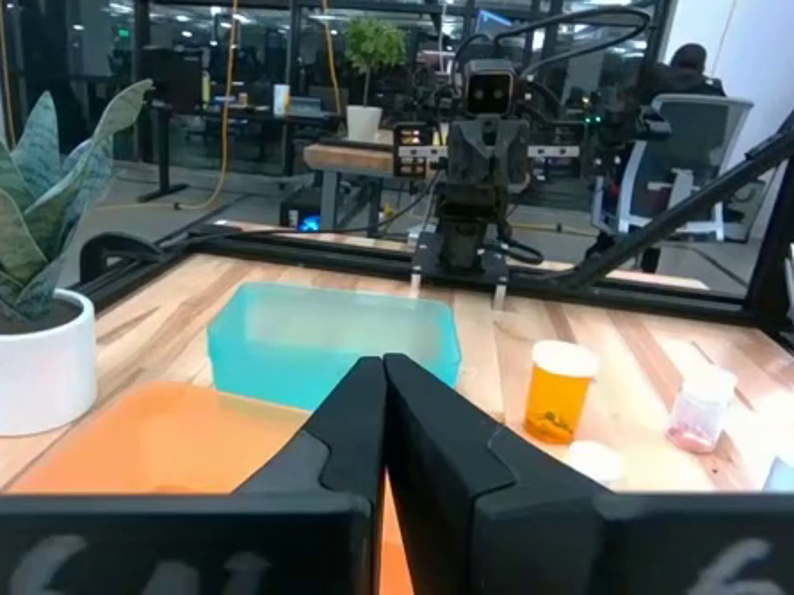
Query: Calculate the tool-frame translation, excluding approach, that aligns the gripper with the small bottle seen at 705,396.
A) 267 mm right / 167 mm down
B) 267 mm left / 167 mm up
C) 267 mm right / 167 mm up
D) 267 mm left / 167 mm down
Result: A
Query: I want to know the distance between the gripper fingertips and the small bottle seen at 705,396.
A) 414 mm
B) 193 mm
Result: A
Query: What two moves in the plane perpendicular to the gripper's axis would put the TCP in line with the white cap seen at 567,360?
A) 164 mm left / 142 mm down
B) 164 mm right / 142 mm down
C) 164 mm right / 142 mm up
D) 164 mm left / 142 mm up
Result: B
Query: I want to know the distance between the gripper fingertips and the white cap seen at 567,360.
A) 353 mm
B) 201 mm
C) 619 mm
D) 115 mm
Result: A
